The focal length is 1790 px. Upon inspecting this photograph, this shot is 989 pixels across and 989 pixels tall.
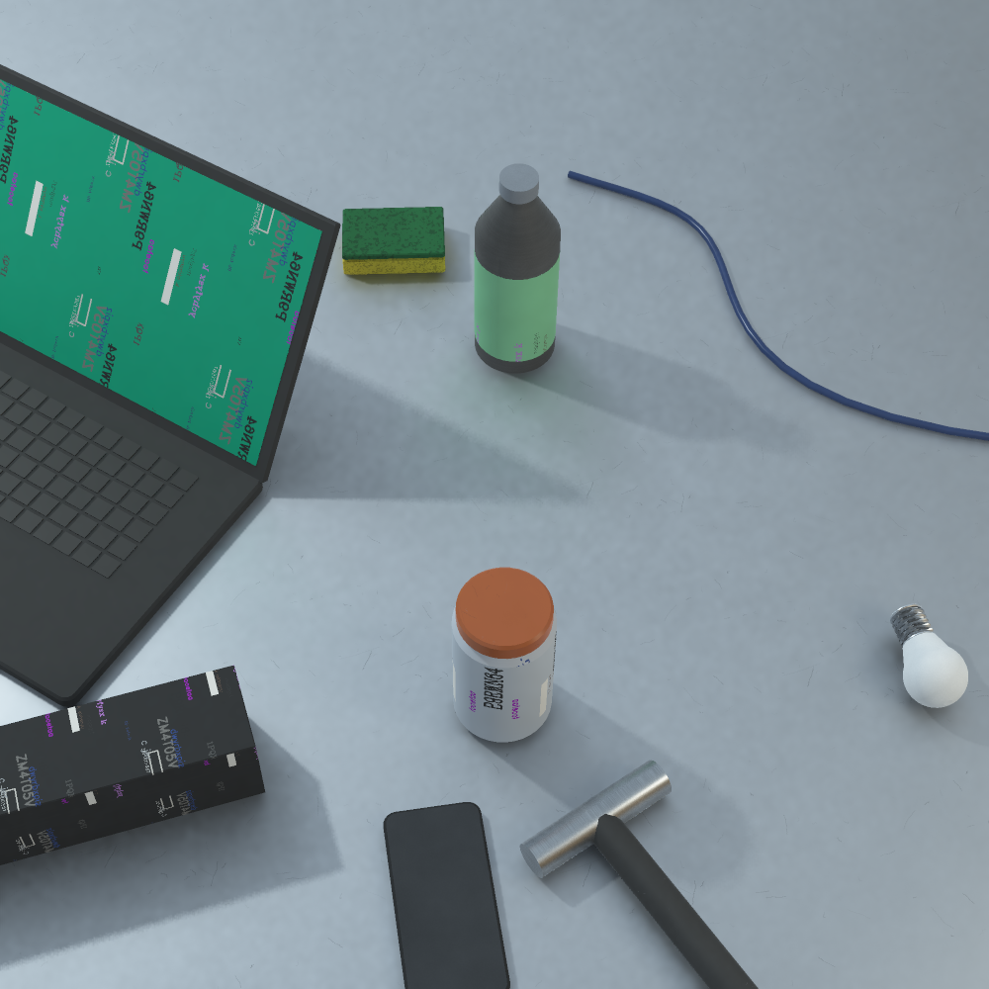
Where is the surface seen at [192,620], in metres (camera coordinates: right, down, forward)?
(-0.225, 0.094, 1.327)

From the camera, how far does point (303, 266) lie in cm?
132.4

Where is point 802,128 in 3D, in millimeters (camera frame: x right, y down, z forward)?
(284, -338, 1647)

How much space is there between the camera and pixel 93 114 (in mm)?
1373

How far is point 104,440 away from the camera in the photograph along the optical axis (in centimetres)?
140.9

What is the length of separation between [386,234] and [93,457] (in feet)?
1.051

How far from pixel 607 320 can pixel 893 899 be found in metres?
0.545

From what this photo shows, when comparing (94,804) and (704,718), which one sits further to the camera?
(704,718)

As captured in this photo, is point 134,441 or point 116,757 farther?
point 134,441

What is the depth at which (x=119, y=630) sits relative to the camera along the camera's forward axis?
4.290 ft

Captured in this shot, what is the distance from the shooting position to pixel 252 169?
5.278ft

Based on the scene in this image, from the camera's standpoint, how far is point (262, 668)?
4.277 ft

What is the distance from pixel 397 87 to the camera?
1675 millimetres

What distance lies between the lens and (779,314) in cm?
151.1

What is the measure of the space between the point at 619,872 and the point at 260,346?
0.478 m

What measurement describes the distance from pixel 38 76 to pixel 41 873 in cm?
81.2

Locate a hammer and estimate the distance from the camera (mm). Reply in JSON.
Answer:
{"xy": [637, 868], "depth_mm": 1187}

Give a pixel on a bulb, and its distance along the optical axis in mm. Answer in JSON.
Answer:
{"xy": [928, 660], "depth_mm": 1262}

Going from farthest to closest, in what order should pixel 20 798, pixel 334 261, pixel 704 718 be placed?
1. pixel 334 261
2. pixel 704 718
3. pixel 20 798
